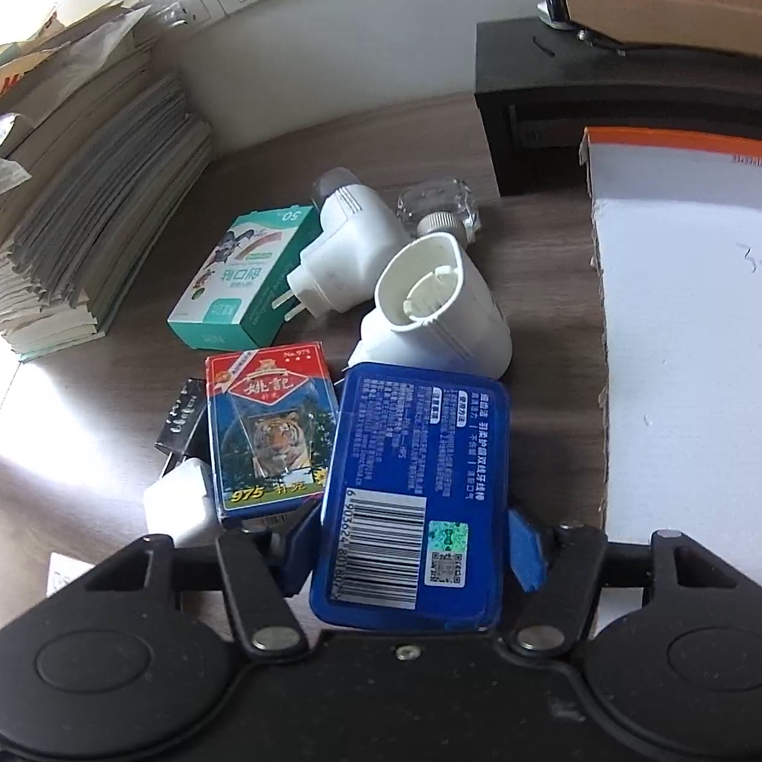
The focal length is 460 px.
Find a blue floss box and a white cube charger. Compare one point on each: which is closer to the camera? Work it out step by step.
Blue floss box: pixel (418, 459), depth: about 13.1 cm
White cube charger: pixel (179, 508), depth: about 18.6 cm
Compare the depths: 13.1 < 18.6
Closer: blue floss box
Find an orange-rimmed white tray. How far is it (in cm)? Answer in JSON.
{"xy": [739, 338], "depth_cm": 17.0}
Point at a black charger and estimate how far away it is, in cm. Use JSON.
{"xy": [182, 423], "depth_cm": 22.2}
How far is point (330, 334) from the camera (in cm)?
25.0
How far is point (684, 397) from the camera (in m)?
0.168
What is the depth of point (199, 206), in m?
0.414
